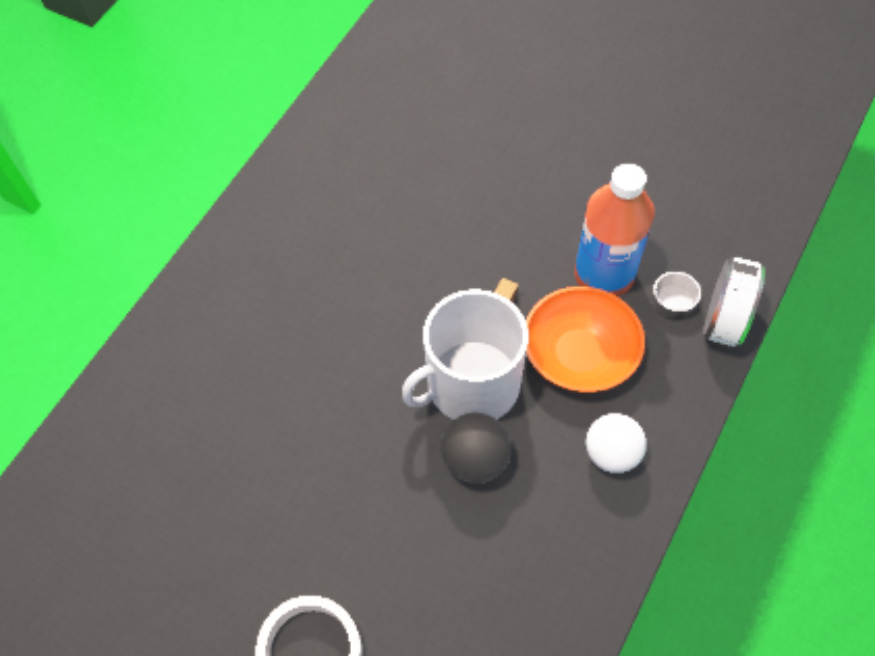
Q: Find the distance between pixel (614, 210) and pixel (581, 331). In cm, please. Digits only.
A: 15
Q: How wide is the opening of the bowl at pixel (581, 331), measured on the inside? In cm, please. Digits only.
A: 11
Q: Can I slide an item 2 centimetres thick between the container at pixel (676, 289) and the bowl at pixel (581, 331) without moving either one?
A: yes
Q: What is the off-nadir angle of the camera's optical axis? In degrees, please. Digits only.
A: 29
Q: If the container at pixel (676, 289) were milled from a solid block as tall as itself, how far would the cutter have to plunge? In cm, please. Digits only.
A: 2
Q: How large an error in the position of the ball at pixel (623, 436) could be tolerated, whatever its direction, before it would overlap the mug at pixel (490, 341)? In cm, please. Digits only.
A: 8
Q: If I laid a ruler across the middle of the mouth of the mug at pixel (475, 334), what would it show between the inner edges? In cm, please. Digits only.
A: 9
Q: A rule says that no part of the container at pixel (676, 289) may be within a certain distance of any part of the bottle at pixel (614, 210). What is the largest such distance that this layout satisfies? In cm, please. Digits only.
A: 2
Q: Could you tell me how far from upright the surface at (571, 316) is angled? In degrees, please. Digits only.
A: 59
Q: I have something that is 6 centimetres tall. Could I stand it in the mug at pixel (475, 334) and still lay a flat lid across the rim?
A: yes
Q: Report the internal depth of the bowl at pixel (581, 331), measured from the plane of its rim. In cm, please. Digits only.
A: 3
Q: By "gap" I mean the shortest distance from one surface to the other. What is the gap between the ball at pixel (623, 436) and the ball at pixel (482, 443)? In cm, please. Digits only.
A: 7
